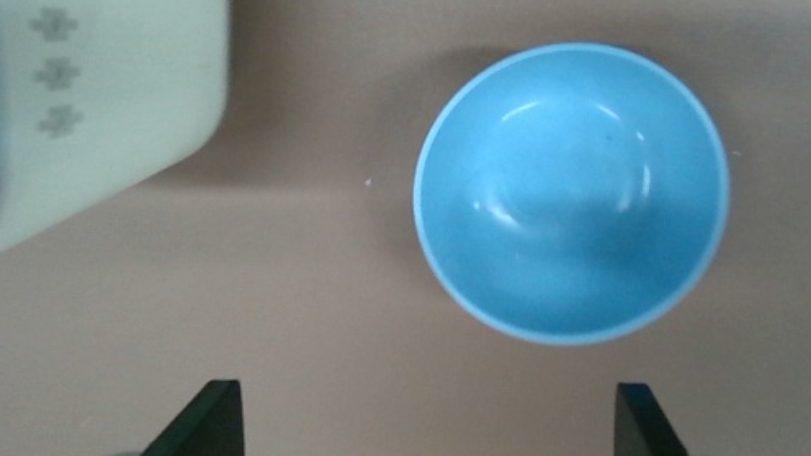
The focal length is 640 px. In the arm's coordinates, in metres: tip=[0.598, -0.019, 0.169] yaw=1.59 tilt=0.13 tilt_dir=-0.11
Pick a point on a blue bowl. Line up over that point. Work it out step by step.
Blue bowl: at (569, 196)
Going straight down, the gripper lands at: (449, 259)
Offset right in the picture ~ 0.058 m
Offset up in the picture ~ 0.019 m
Picture right, in the arm's axes = (cos(yaw), sin(yaw)) = (cos(1.59), sin(1.59)) = (-0.019, 1.000)
Picture up, in the arm's axes = (-sin(yaw), cos(yaw)) = (-1.000, -0.019)
Move = offset right * picture right + offset up * picture up = 0.058 * (-0.019, 1.000) + 0.019 * (-1.000, -0.019) = (-0.020, 0.058) m
Goal = tip + move = (0.598, -0.019) + (-0.020, 0.058) = (0.578, 0.039) m
Length of the move = sqrt((-0.020)**2 + 0.058**2) = 0.061 m
Already lined up (within 0.02 m)? 0.061 >= 0.02, so no
